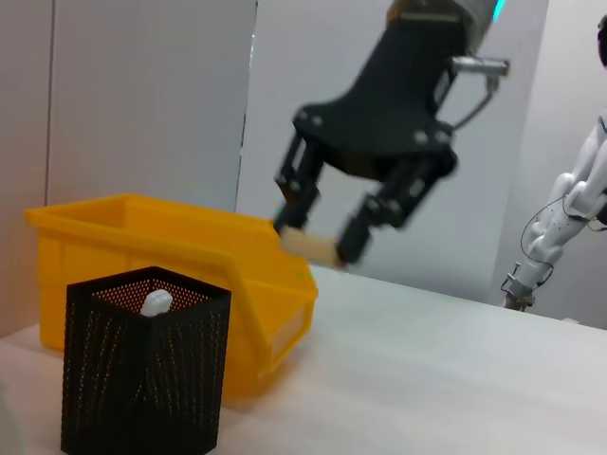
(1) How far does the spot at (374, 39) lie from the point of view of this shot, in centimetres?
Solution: 81.7
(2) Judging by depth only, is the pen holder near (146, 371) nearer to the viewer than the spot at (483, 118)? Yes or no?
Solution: yes
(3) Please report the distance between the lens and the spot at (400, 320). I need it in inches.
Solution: 26.8
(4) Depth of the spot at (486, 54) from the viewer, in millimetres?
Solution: 779
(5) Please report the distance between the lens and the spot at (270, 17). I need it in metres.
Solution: 0.848
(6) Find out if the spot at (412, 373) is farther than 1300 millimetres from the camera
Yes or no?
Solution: no
